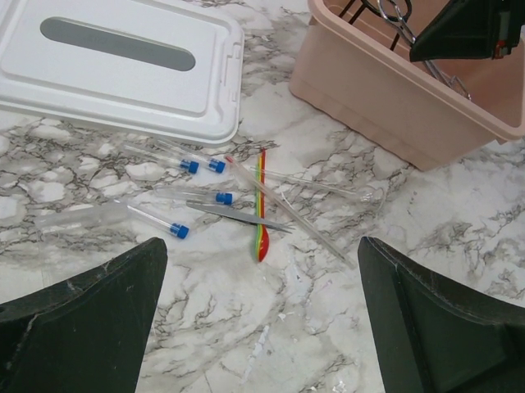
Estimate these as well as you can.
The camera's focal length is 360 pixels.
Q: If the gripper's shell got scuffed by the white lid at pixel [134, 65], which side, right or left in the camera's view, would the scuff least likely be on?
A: right
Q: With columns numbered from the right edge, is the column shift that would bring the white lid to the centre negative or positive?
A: negative
